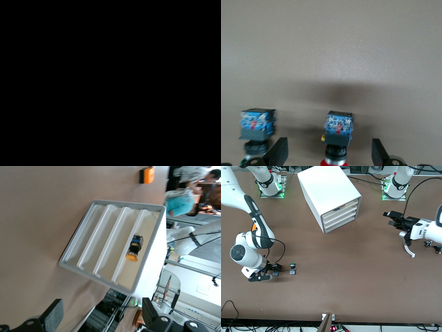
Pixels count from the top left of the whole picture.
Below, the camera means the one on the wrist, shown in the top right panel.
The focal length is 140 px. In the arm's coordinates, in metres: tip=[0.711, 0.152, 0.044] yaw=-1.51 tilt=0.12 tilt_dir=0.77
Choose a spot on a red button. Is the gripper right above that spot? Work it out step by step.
Red button: pixel (337, 139)
Spot straight below the gripper: (333, 135)
Offset right in the image ≈ 0.006 m
Offset up in the image ≈ -0.005 m
Image right, in the arm's axes = (cos(yaw), sin(yaw)) = (cos(-1.51), sin(-1.51)) = (0.061, -0.998)
Image up, in the arm's axes = (-sin(yaw), cos(yaw)) = (0.998, 0.061)
Move = offset right × image right + offset up × image up = 0.006 × (0.061, -0.998) + (-0.005) × (0.998, 0.061) = (-0.005, -0.006) m
New position = tip + move = (0.711, 0.152) + (-0.005, -0.006) = (0.706, 0.146) m
Length of the move = √((-0.005)² + (-0.006)²) = 0.008 m
Lined up (within 0.02 m)? 0.008 < 0.02, so yes
